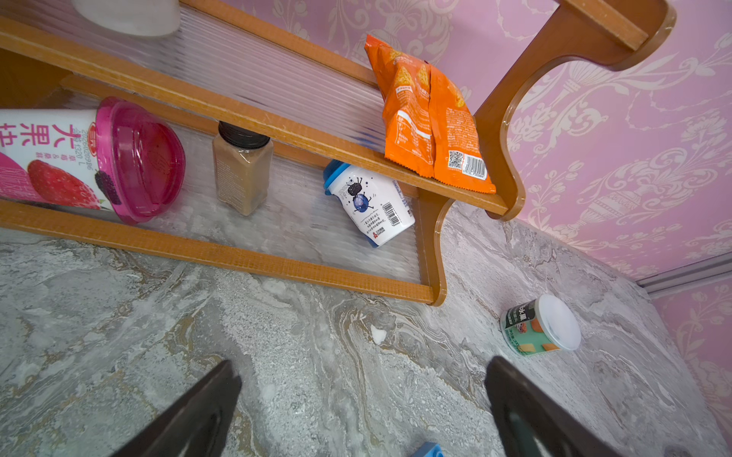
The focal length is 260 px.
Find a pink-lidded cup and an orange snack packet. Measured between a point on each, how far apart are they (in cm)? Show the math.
Pink-lidded cup: at (103, 157), depth: about 19.2 cm
Orange snack packet: at (400, 70), depth: about 22.2 cm
Gap in the image plane: about 24.1 cm
Depth gap = 22.2 - 19.2 = 3.0 cm
Total distance = sqrt(gap in the image plane^2 + depth gap^2) = sqrt(24.1^2 + 3.0^2) = 24.3 cm
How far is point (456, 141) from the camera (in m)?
0.246
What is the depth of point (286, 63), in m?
0.247
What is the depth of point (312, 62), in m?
0.264
